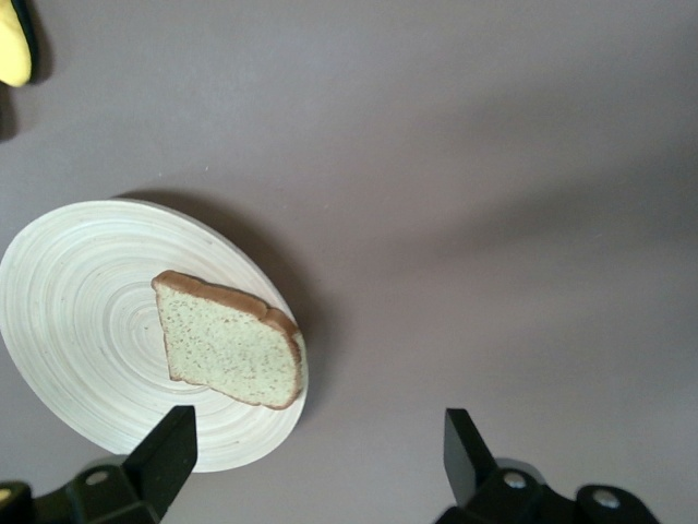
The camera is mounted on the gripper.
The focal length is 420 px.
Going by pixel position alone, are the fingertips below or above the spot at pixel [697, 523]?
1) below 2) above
2
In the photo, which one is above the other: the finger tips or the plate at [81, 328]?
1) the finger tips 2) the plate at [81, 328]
2
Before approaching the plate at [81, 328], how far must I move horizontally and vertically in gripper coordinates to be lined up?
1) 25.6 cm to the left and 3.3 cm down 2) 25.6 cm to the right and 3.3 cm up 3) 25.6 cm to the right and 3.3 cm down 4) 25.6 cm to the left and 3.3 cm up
1
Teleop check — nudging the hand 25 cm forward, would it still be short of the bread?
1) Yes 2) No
2
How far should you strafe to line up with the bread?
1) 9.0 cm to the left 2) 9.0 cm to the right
1
